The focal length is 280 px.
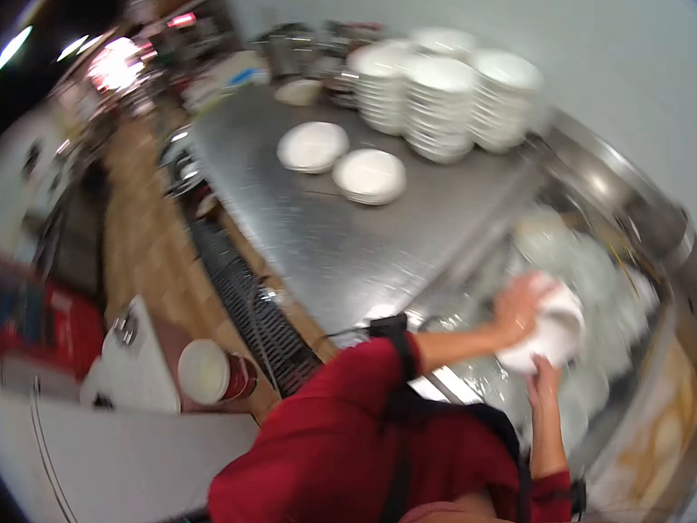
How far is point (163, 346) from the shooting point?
1383 millimetres

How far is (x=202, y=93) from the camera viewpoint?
171.2 centimetres

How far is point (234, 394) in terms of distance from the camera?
1.12 m

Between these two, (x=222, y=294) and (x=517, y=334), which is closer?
(x=517, y=334)

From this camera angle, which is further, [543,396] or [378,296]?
[378,296]

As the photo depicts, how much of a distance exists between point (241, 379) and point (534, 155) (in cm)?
148.1

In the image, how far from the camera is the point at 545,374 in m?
0.38

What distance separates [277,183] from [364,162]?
0.34 meters

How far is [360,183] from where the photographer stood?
0.64m

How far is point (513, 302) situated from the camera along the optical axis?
14.76 inches

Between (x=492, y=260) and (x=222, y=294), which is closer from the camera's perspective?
(x=492, y=260)

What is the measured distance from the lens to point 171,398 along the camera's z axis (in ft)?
3.07

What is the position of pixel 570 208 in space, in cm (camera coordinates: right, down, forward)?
(56.0, -14.2, 53.1)

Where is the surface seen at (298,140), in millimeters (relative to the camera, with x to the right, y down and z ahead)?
(-151, -353, 754)

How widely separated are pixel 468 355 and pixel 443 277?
19.5 cm

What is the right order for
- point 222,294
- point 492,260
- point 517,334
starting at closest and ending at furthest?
point 517,334 < point 492,260 < point 222,294

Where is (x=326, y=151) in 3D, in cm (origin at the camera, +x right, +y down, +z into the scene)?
(-6.5, -30.5, 72.7)

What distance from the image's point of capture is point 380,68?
0.60 meters

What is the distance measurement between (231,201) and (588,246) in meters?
1.08

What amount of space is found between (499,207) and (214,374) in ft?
4.11

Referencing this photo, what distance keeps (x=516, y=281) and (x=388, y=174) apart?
0.39m

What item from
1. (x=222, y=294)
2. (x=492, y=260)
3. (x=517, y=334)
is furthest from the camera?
(x=222, y=294)

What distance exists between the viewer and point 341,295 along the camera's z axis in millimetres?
618
